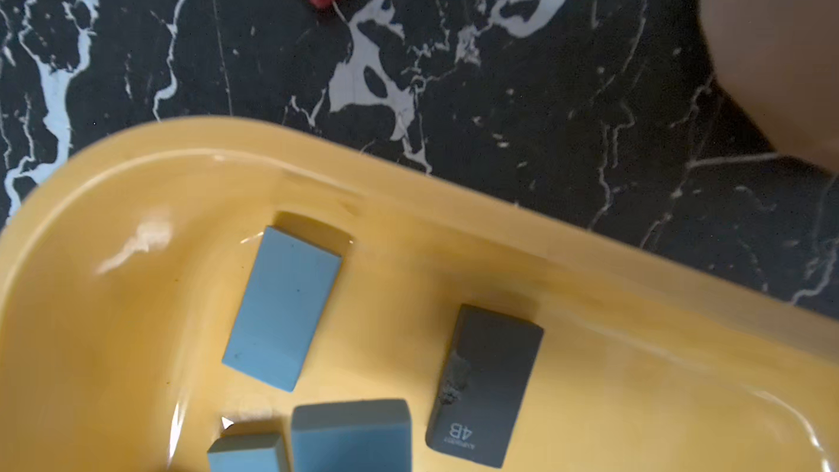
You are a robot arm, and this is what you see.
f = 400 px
To line the smooth blue block eraser seen at (295,267) up vertically with the dark grey eraser seen at (497,342) in the picture, must the smooth blue block eraser seen at (295,267) slide to the left?
no
If this image were rotated a full 360 degrees, on which side of the smooth blue block eraser seen at (295,267) would the dark grey eraser seen at (497,342) be, left or right?
right
If rows were numbered upward starting from the bottom edge, which of the dark grey eraser seen at (497,342) or the smooth blue block eraser seen at (295,267) would be in a lower-numbered row?
the dark grey eraser
